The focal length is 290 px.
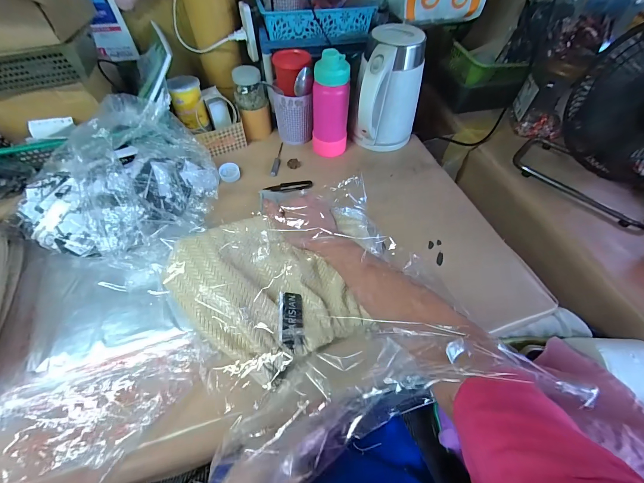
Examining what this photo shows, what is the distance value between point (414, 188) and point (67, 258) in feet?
2.141

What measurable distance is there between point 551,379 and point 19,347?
61.3 cm

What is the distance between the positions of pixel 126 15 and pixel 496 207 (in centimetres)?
93.7

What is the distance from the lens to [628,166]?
25.29 inches

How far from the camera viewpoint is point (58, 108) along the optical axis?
56.4cm

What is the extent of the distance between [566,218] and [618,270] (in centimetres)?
12.9

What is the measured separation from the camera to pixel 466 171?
30.97 inches

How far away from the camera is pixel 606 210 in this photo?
0.595 m

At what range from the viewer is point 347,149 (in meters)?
0.684

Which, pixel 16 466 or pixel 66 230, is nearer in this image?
pixel 16 466

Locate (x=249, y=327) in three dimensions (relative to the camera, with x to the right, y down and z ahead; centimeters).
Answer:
(-9.2, 11.0, 36.5)

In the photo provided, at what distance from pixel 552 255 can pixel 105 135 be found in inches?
33.14

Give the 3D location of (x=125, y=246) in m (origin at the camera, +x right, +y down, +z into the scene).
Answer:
(-0.310, 0.008, 0.454)

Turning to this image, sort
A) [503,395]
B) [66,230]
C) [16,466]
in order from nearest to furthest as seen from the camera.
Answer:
[503,395], [16,466], [66,230]

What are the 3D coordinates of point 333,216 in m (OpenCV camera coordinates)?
(0.019, -0.043, 0.489)

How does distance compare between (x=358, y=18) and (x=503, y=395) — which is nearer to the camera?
(x=503, y=395)

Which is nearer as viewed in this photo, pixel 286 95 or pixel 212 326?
pixel 212 326

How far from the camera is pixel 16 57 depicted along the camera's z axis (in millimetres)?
474

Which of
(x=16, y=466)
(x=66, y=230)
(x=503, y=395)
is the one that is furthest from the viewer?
(x=66, y=230)

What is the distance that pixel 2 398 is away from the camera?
0.349m

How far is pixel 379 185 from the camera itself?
2.031ft

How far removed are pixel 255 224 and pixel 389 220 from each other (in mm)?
263

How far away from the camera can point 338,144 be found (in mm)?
654
